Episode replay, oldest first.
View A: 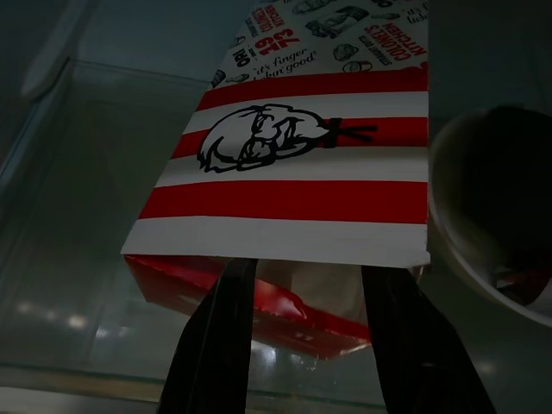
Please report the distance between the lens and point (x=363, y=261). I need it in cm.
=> 8.7 cm
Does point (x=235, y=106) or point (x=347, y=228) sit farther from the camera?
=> Point (x=235, y=106)
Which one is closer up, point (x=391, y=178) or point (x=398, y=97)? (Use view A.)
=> Point (x=391, y=178)
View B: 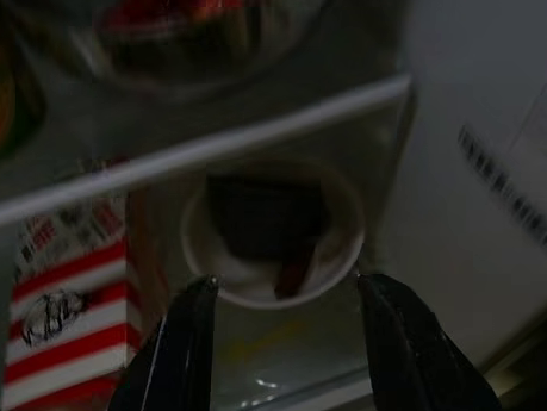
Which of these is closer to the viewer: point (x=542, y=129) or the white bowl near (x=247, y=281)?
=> Point (x=542, y=129)
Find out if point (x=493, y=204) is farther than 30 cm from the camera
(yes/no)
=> No
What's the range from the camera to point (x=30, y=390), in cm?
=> 31.7 cm
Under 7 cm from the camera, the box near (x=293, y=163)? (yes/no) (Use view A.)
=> No
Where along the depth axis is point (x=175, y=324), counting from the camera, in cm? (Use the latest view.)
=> 8.5 cm
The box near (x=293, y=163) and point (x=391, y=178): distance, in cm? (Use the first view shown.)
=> 3.2 cm
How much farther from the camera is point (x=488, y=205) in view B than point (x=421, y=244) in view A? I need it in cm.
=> 15.4 cm
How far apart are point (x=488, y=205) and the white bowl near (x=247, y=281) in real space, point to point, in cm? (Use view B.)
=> 25.1 cm
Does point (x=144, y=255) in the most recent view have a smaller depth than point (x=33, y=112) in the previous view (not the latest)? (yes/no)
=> No
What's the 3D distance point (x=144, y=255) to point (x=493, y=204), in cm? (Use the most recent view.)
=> 26.6 cm
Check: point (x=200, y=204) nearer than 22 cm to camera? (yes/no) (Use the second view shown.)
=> No
